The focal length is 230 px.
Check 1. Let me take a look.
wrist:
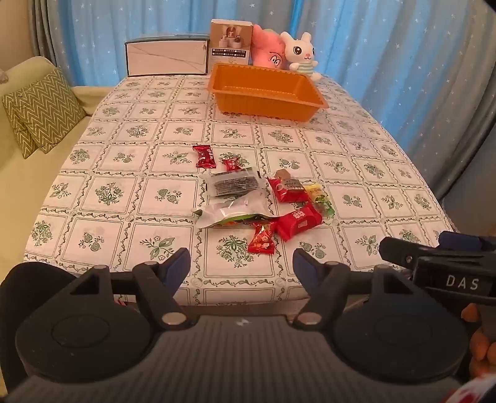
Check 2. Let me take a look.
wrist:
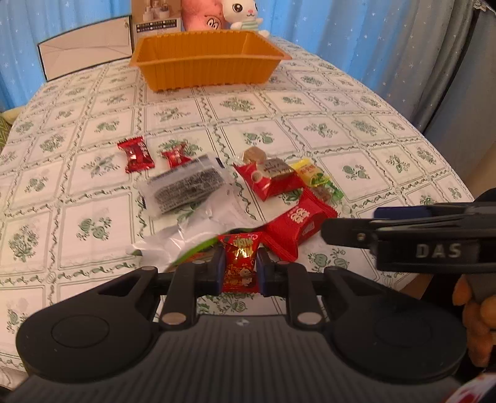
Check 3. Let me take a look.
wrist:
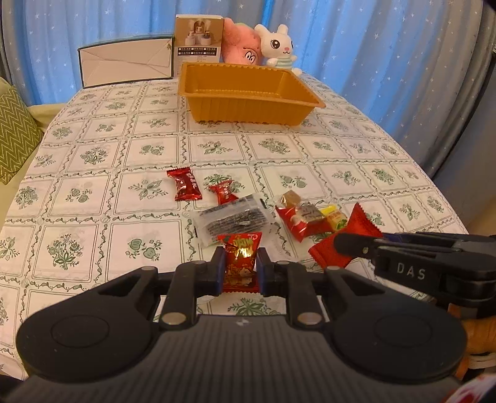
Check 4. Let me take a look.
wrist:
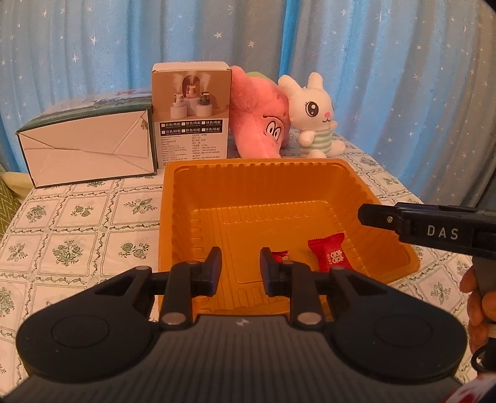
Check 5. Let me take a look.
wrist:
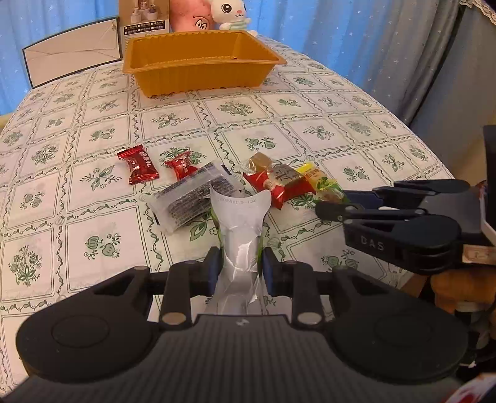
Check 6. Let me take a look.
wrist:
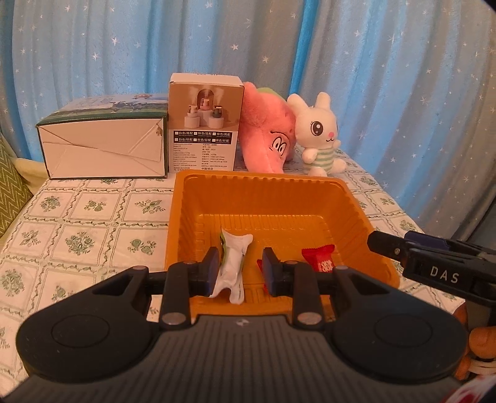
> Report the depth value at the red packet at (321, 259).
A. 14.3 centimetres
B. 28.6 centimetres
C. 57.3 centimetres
B
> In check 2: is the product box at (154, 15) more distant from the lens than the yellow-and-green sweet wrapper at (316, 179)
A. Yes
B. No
A
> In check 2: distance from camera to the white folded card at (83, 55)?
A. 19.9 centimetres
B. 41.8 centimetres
B
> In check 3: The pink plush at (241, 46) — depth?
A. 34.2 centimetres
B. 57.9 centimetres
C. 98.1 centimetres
B
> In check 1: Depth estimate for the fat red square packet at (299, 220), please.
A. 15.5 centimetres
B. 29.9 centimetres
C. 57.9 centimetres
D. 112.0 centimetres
B
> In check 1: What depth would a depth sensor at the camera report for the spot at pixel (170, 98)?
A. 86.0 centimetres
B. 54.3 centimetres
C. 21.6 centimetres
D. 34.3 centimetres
B
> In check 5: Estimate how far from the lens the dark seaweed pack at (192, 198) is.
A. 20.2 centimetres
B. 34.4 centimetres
A
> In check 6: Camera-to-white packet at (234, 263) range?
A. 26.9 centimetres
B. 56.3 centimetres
A
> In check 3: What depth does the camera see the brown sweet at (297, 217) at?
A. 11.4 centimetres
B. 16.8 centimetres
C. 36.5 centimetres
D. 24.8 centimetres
D
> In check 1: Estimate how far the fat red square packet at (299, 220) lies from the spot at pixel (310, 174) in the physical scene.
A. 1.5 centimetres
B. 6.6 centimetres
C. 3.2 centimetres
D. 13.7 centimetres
D
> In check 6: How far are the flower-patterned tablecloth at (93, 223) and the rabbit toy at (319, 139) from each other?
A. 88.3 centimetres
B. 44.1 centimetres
B
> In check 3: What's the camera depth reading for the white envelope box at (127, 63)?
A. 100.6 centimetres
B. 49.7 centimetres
B
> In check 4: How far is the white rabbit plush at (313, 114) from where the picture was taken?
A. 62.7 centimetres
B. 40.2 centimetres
B
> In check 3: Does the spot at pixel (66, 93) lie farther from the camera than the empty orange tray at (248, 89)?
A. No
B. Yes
B
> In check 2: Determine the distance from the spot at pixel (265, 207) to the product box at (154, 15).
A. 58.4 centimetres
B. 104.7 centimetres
A
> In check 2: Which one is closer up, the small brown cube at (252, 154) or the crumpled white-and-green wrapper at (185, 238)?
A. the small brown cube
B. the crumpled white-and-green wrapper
B
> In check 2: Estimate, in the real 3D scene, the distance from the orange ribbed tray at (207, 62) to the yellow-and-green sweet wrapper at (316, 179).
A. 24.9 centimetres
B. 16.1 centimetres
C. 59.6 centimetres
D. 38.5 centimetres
A
